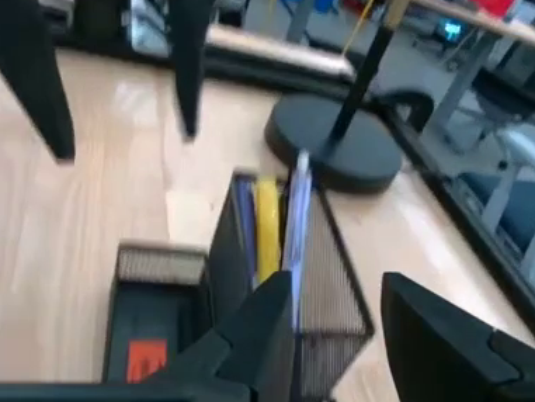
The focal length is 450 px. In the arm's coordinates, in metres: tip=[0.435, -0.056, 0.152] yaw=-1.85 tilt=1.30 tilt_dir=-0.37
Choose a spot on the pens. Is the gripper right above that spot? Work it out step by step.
Pens: pixel (266, 231)
Spot straight below the gripper: below the image
Offset right in the image ≈ -0.001 m
Offset up in the image ≈ 0.103 m
Image right, in the arm's axes = (cos(yaw), sin(yaw)) = (cos(-1.85), sin(-1.85)) = (-0.276, -0.961)
Image up, in the arm's axes = (-sin(yaw), cos(yaw)) = (0.961, -0.276)
Move = offset right × image right + offset up × image up = -0.001 × (-0.276, -0.961) + 0.103 × (0.961, -0.276) = (0.099, -0.027) m
Goal = tip + move = (0.435, -0.056) + (0.099, -0.027) = (0.534, -0.083) m
Distance to move = √(0.099² + (-0.027)²) = 0.103 m
Lined up (within 0.02 m)? 0.103 ≥ 0.02, so no
